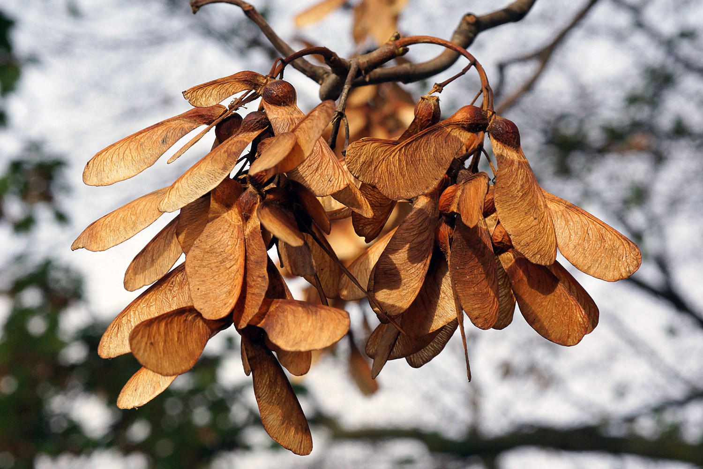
> What distance separates the brown seed pod seen at (145,146) from the camera?
19.0 cm
> Give me the direct distance from the thin stem seen at (352,278) to the brown seed pod seen at (145,146).
6.0 cm
> Checking: how far is the dried brown seed seen at (521,196) from the cluster of samaras seen at (296,215)?
5.1 cm
> How far from the camera would you say the point at (232,252) is?
16.9 cm
> Roughly how far is the point at (289,188) from the point at (159,363) in the actual scene?
4.8 cm
> Depth to the dried brown seed seen at (521,196), please.
17.8 cm
> Measure the point at (232,252) to the point at (285,333), straight line.
2.1 cm
